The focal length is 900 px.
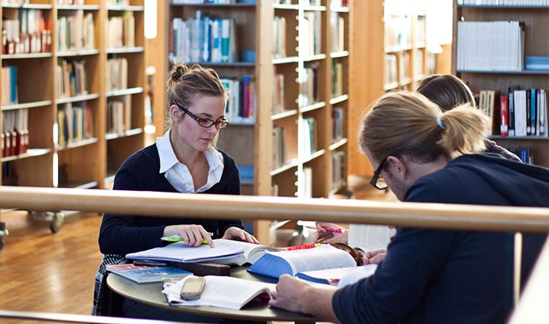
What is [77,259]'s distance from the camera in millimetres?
5555

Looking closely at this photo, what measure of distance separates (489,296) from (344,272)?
0.55 meters

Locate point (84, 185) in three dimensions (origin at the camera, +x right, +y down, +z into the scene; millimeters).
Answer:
(-1529, 187, 7230)

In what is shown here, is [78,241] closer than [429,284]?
No

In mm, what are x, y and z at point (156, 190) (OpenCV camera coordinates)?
(-374, 91, 2857)

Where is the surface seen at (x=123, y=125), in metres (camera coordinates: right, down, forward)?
(-1.34, -0.32, 7.99)

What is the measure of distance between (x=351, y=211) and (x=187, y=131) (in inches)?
61.3

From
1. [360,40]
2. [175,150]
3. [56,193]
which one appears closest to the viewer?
[56,193]

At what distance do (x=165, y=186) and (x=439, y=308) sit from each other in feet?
4.21

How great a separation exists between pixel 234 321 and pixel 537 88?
355 cm

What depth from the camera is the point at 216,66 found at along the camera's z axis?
5859 millimetres

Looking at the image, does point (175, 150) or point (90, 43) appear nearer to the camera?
point (175, 150)

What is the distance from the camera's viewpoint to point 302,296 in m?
1.97

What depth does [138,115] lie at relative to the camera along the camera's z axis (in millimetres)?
8320

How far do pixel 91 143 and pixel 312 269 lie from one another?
5.43 m

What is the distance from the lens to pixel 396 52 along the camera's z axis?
9977 mm

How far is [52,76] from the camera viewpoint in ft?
21.9

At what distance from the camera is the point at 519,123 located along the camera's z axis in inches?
208

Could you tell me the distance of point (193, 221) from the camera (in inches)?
115

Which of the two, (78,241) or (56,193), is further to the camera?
(78,241)

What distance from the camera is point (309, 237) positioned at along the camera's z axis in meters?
6.31

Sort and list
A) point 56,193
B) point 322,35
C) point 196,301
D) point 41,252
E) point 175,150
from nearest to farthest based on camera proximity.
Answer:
point 56,193 < point 196,301 < point 175,150 < point 41,252 < point 322,35

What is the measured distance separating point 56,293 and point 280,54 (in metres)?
2.37
